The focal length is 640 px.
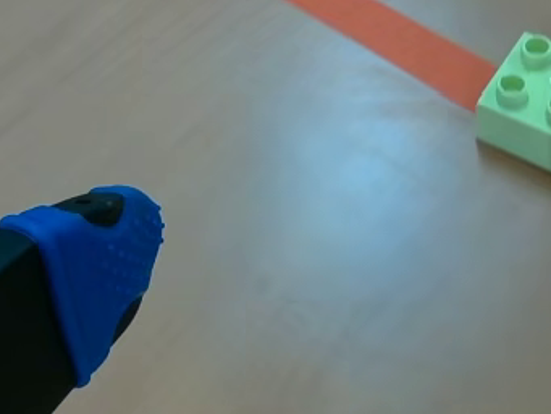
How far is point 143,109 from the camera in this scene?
0.226 metres

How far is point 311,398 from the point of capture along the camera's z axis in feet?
0.561

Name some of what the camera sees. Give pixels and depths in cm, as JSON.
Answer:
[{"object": "light green brick", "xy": [530, 101], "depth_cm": 17.5}]

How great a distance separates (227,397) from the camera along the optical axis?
17.6cm

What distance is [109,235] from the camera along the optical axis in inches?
3.95

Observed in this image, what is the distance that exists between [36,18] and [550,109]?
0.643 ft

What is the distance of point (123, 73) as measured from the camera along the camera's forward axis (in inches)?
9.23

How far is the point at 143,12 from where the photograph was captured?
0.808 feet

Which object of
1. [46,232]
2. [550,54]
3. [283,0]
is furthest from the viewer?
[283,0]

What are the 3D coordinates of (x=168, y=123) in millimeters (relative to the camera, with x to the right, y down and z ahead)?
(-36, -28, 220)

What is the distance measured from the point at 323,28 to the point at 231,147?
2.20 inches

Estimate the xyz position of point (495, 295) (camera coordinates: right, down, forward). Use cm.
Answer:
(6.1, 2.4, 17.1)

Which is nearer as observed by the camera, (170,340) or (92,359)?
(92,359)

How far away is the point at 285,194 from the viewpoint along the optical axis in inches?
7.82

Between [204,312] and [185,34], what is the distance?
106 millimetres

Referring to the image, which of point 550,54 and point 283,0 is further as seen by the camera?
point 283,0

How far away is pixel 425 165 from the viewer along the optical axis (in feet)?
0.631

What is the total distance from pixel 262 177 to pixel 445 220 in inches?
2.32
